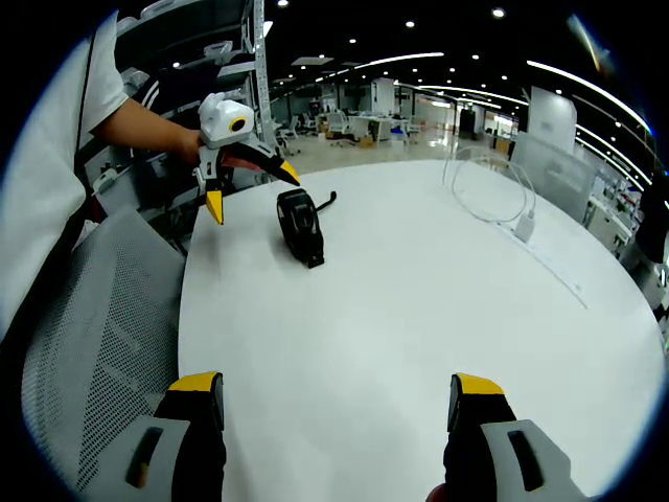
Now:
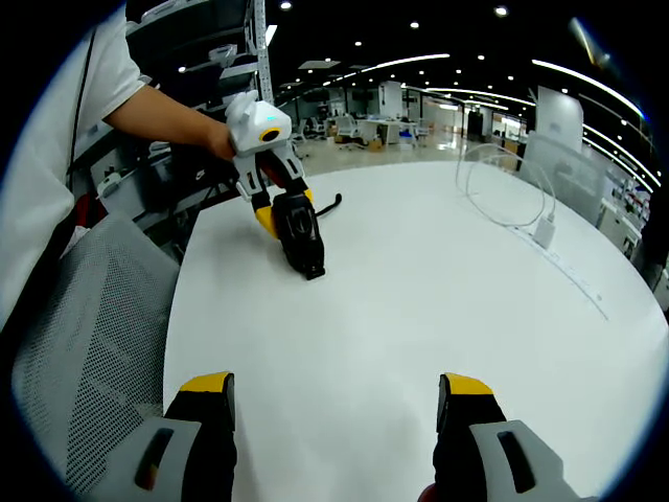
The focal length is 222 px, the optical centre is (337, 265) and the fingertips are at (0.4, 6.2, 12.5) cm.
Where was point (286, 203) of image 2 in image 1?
[290, 200]
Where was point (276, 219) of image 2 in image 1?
[281, 213]
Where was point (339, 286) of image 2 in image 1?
[337, 274]
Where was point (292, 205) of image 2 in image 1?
[295, 202]
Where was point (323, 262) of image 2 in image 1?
[323, 253]
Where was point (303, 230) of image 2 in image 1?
[306, 225]
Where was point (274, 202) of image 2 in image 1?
[278, 199]
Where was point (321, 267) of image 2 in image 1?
[321, 256]
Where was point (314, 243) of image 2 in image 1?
[315, 236]
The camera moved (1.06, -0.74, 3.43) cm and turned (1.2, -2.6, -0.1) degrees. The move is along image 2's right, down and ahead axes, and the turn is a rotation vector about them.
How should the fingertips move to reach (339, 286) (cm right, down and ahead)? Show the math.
Same point in image 1: (337, 274)
Lens distortion: small
With the camera's turn undone = (337, 274) rotated by (-1.2, 2.6, 0.1) degrees = (347, 279)
Disparity in x = 347 - 339 = 8 px, too small to triangulate
Depth ≈ 24.7 cm
Right of the camera ≈ 0.1 cm
Down from the camera ≈ 2.2 cm
Offset = (right, down, depth) - fingertips = (0.1, 2.2, 24.7) - (0.4, 6.2, 12.5) = (-0.3, -4.0, 12.2) cm
If I closed now, would that point be between the fingertips? no
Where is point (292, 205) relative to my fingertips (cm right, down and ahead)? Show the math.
Same point in image 1: (295, 202)
Lens distortion: small
With the camera's turn undone = (295, 202) rotated by (-1.2, 2.6, 0.1) degrees = (306, 207)
Disparity in x = 306 - 292 = 14 px
Pixels from centre = 306 - 337 = -31 px
Depth = (focal length · move right - pixels from centre · move ahead) / disparity = (222 · 1.06 - (-31) · 3.43) / 14 = (235.32 - (-106.33)) / 14 = 341.65 / 14 = 24.4 cm
Right of the camera ≈ -5.2 cm
Down from the camera ≈ -6.9 cm
Offset = (right, down, depth) - fingertips = (-5.2, -6.9, 24.4) - (0.4, 6.2, 12.5) = (-5.6, -13.1, 11.9) cm
If I closed now, would that point be between the fingertips? no
